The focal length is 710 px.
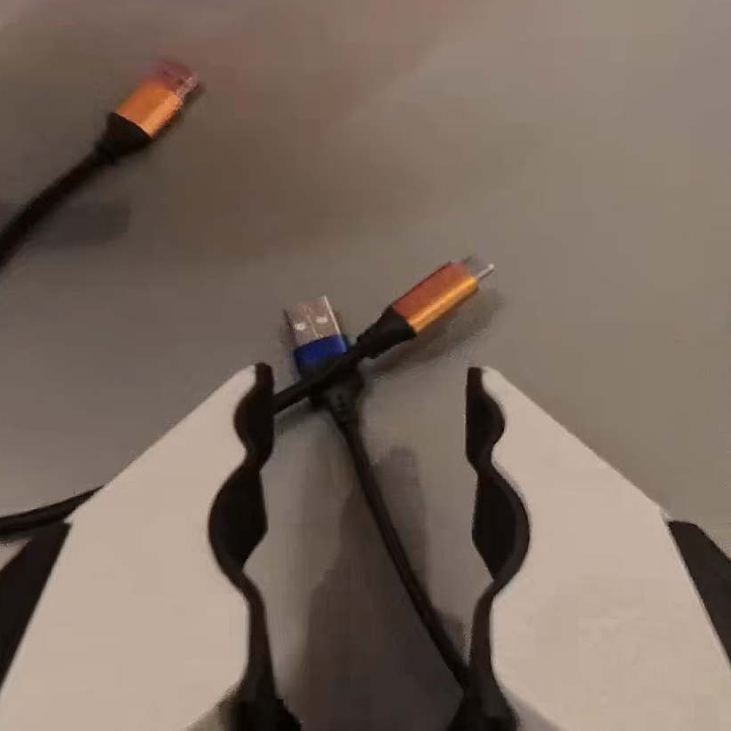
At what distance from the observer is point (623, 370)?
19.1 centimetres

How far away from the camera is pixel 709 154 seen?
230mm

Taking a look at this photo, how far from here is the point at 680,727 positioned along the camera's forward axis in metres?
0.064

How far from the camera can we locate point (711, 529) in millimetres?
169

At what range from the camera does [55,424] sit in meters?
0.182

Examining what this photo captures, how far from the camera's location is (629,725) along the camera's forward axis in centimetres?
6.4

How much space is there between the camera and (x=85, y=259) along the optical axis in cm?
20.9

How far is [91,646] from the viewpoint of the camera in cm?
7.3
